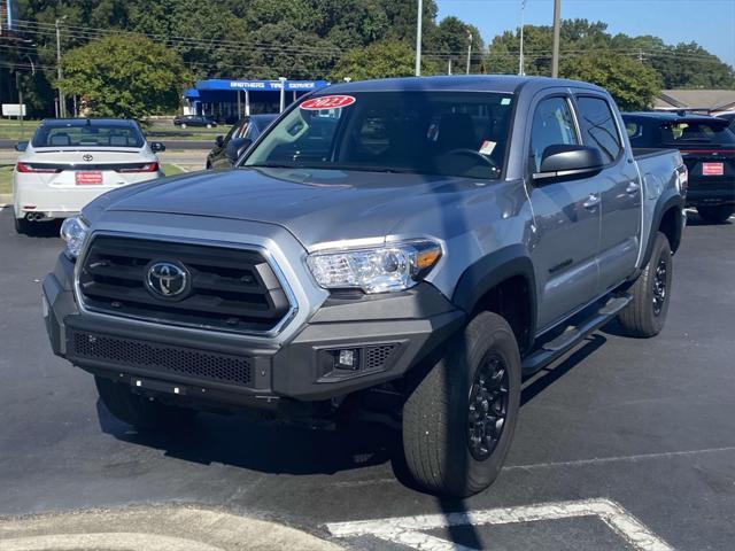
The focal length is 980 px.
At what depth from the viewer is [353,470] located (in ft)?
16.5

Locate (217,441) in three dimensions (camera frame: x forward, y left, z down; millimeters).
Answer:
(5422, 833, 922)

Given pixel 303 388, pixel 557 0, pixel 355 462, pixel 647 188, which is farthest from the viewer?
pixel 557 0

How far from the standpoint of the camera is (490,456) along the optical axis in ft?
15.5

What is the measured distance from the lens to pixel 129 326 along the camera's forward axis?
14.0 feet

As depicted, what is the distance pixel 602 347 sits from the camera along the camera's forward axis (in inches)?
301

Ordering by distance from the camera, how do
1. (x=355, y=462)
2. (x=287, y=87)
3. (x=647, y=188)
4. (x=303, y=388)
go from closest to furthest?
(x=303, y=388)
(x=355, y=462)
(x=647, y=188)
(x=287, y=87)

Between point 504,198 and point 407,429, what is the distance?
130 centimetres

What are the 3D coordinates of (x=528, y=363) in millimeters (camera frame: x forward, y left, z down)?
(5156, -853, 464)

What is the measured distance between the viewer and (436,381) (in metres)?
4.26

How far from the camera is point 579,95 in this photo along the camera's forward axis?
253 inches

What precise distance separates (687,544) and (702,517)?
33 cm

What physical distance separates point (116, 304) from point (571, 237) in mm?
2609

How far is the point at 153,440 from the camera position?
17.8 ft

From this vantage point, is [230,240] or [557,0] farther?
[557,0]

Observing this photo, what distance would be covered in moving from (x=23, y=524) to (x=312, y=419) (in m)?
1.37

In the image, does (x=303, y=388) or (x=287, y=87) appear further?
(x=287, y=87)

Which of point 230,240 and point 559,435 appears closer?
point 230,240

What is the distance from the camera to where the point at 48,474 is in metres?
4.91

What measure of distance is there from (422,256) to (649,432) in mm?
2301

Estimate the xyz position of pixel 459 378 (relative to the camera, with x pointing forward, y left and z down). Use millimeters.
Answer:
(4273, -405, 450)

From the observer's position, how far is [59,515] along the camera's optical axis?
174 inches

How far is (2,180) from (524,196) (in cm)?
1754
